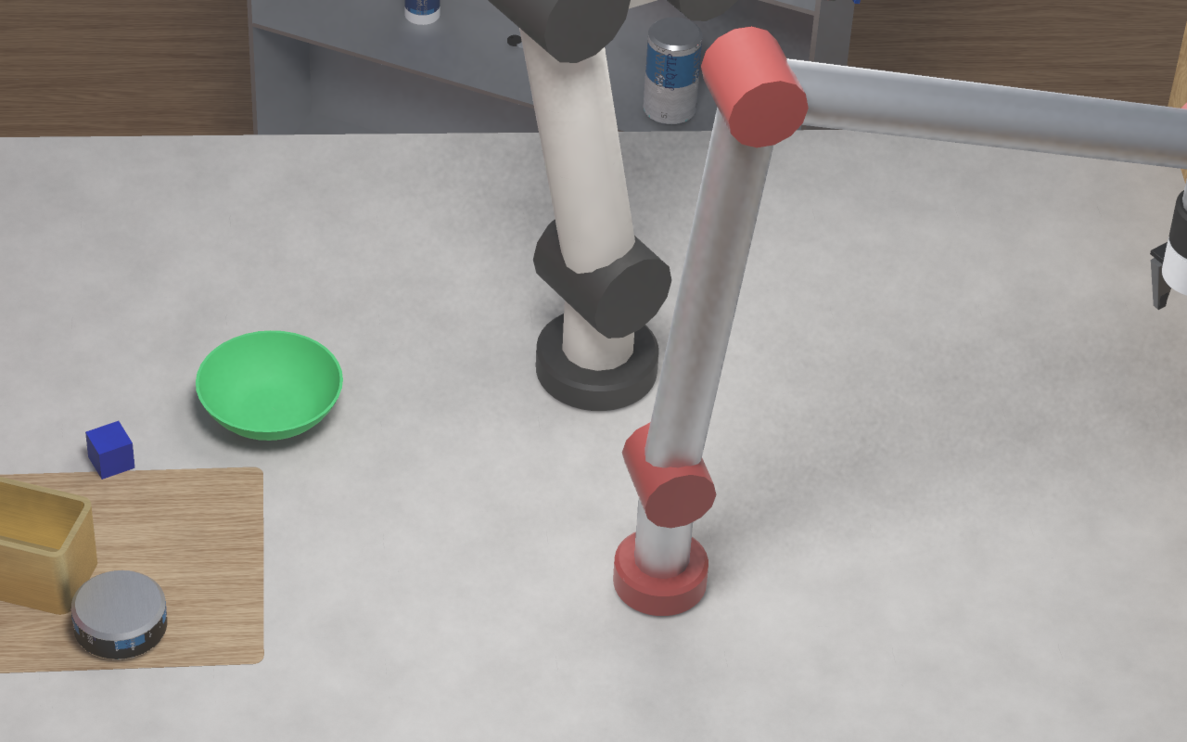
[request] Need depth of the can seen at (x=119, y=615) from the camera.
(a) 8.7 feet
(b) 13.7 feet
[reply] (a) 8.7 feet
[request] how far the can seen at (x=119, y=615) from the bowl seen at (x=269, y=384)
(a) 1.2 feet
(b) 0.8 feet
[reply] (a) 1.2 feet
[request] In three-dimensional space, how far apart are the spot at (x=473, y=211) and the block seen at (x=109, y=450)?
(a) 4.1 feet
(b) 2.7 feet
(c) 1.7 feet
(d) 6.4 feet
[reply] (c) 1.7 feet
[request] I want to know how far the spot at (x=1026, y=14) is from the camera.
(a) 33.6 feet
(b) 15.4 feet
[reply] (b) 15.4 feet
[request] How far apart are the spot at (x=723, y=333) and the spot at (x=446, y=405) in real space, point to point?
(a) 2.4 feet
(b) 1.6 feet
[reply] (b) 1.6 feet
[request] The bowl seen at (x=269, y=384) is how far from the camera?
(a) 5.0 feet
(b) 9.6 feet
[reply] (b) 9.6 feet
